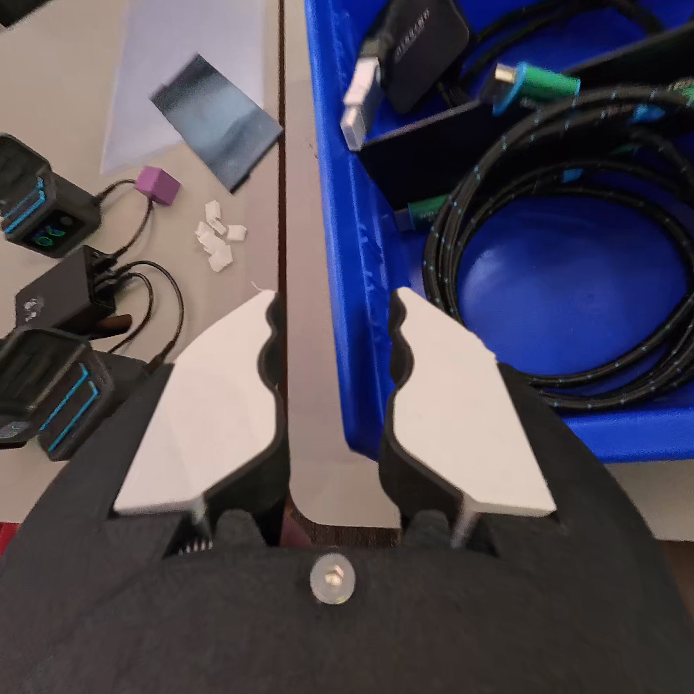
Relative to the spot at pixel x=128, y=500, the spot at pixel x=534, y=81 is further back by 0.074 m.
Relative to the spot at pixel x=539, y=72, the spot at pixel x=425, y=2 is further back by 0.063 m.
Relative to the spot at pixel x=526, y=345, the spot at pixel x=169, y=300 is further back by 0.117 m.
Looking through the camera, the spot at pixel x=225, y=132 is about 0.336 m away.
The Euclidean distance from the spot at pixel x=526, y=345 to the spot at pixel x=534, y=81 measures 0.122 m.
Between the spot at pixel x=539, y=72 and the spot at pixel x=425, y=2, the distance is 0.116 m.
